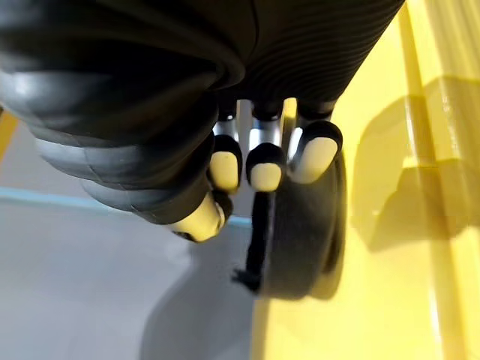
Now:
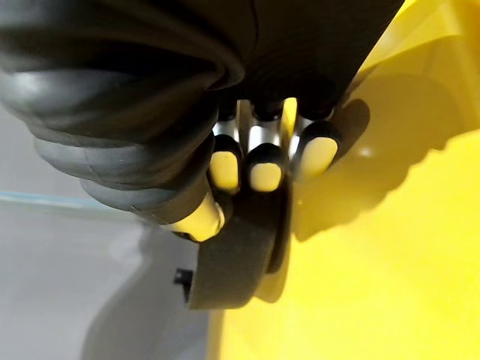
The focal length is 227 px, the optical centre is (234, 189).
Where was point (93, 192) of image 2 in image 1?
on the gripper
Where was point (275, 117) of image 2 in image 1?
on the gripper
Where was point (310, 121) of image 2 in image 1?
on the gripper
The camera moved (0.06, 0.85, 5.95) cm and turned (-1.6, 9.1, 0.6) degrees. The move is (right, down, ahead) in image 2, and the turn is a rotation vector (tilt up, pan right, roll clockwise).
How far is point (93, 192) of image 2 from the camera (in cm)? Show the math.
Match in image 1: it moves with the camera, so can't triangulate
Depth ≈ 7.0 cm
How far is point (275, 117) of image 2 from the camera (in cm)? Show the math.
Match in image 1: it moves with the camera, so can't triangulate
Depth ≈ 11.3 cm
